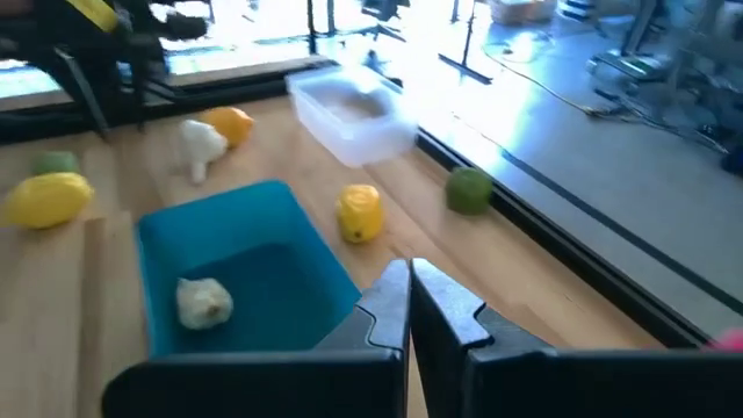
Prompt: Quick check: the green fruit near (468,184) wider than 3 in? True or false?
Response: false

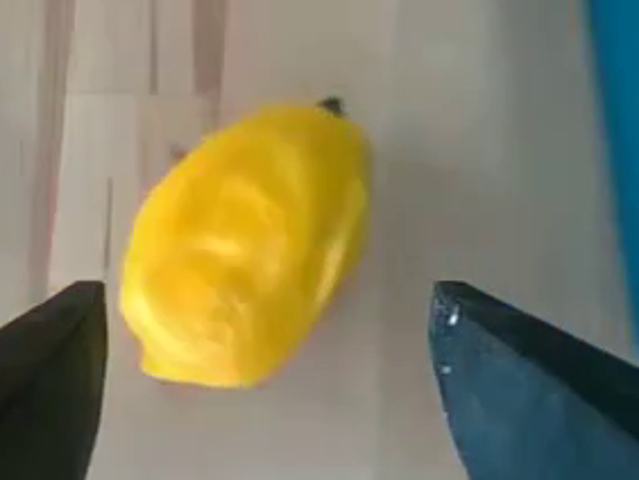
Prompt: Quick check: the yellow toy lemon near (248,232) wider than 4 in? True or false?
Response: false

